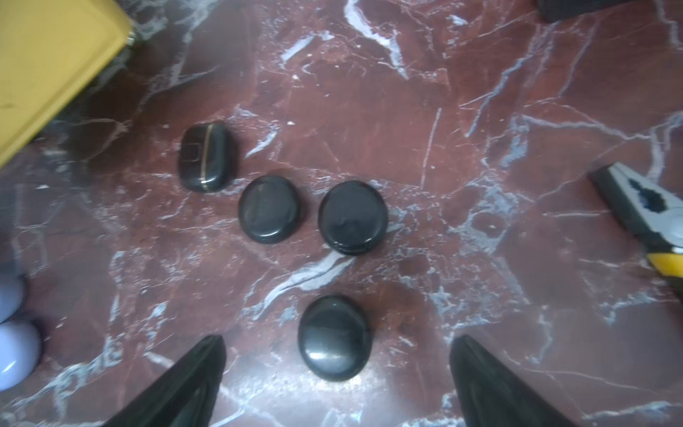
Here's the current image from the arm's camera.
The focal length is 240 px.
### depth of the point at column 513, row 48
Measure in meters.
About 0.180 meters.

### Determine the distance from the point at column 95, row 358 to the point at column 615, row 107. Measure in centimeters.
Around 43.1 centimeters.

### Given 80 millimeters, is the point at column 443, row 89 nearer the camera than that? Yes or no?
No

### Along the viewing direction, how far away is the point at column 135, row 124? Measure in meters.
It's about 0.234 meters away.

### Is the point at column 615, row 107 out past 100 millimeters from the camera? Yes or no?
Yes

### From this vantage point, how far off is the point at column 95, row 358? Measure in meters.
Roughly 0.201 meters from the viewpoint.

